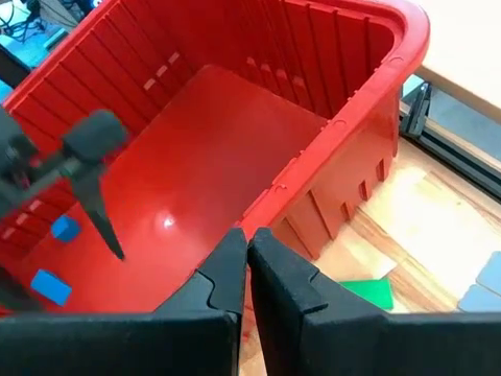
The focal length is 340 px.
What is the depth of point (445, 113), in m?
0.42
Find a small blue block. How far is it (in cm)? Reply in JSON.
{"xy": [47, 283], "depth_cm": 44.0}
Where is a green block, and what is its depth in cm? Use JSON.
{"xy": [374, 288], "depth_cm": 36.8}
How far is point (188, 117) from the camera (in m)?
0.51
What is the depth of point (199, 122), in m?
0.50
